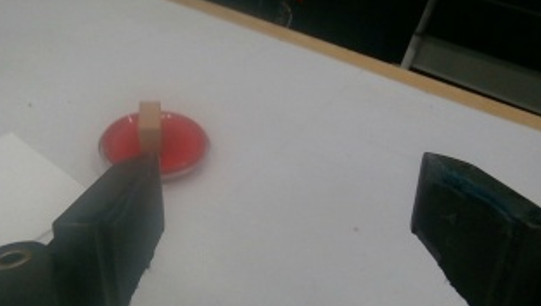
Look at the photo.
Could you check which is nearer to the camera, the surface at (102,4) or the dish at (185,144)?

Pretty sure it's the dish at (185,144).

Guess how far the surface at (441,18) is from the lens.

It's roughly 1.568m from the lens.

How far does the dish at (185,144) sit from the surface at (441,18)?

I'd say 1.591m.

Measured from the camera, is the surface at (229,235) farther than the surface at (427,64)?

No

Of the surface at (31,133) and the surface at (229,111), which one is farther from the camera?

The surface at (229,111) is the more distant one.

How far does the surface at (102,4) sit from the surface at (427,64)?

About 1.502m.

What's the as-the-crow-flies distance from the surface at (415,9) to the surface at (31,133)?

I'd say 1.664m.

